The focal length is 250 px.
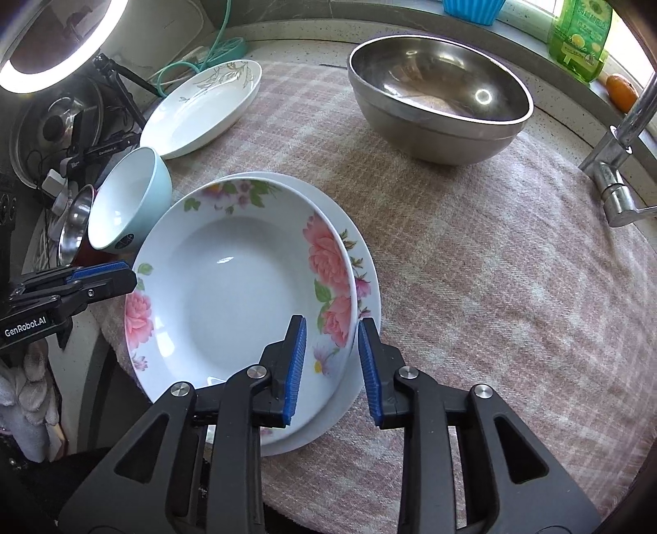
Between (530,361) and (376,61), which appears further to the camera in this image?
(376,61)

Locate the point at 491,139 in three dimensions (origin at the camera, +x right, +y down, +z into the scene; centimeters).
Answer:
(9.9, -7.4, 11.9)

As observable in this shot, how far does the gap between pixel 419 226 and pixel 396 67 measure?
144 mm

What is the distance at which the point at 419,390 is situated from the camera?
67 mm

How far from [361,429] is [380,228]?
0.14 meters

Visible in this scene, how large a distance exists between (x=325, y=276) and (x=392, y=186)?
3.68 inches

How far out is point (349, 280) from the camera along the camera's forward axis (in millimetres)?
130

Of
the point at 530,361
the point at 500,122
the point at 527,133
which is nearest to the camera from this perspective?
the point at 500,122

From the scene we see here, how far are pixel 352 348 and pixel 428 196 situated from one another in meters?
0.13

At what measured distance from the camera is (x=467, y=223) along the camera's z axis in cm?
16.8

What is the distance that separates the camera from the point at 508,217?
0.539ft

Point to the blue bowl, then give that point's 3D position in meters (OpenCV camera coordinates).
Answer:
(132, 201), at (-0.212, -0.063, 0.208)

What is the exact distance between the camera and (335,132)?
0.21 meters

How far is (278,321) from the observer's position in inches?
6.33

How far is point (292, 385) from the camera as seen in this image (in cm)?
7.7

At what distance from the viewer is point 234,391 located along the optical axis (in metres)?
0.07

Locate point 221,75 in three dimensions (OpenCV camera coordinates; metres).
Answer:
(-0.157, -0.268, 0.273)

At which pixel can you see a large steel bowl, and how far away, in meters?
(439, 99), 0.168 meters

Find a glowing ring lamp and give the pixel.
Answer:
(37,45)

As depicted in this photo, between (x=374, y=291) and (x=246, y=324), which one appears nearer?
(x=374, y=291)
